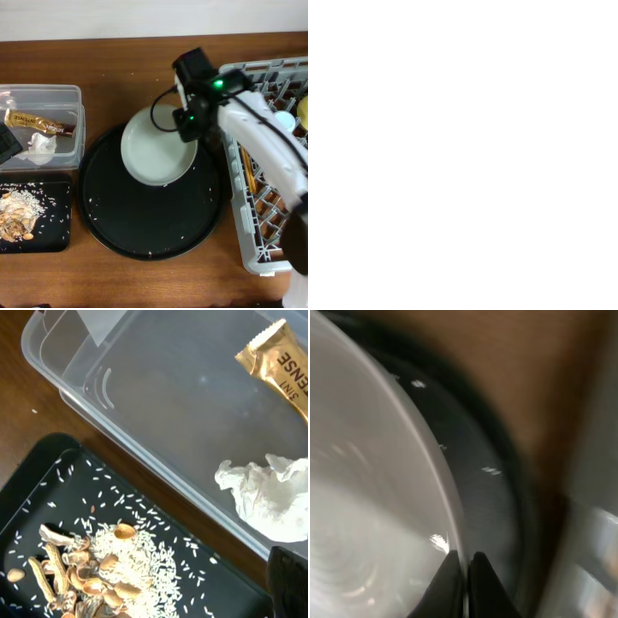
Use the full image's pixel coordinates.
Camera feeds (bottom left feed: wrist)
what depth is the spot at (302, 589) at
Roughly is fine. -> Its depth is about 8 centimeters.
Let me check the distance from the small black tray located at (31, 515) to the spot at (39, 353). Roughly is fine. -> Close to 16 centimeters.
How far does the small black tray located at (31, 515) lie from the point of view of this shot? Roughly is fine. -> 27 centimeters from the camera.
I need to know: is the spot at (39, 353) over 40 centimeters from the camera? True or false? -> False.
Can you measure the spot at (302, 455) to the spot at (305, 397)? Roughly is fine. -> Estimated: 6 centimeters.
